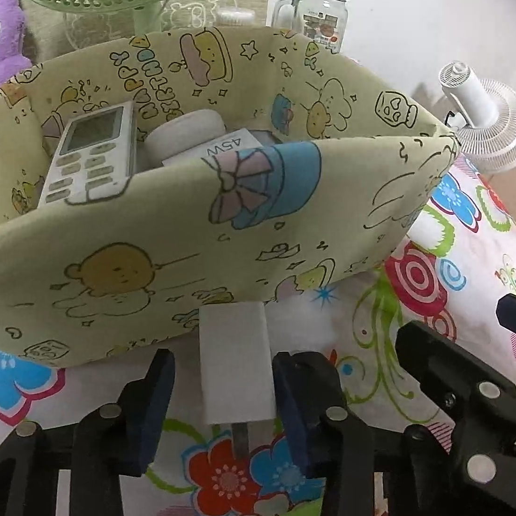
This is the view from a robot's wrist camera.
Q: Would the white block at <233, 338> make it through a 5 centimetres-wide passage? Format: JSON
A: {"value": true}
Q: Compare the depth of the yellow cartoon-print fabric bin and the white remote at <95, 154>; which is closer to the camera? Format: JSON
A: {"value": "yellow cartoon-print fabric bin"}
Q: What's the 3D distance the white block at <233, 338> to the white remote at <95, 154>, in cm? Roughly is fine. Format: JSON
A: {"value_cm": 11}
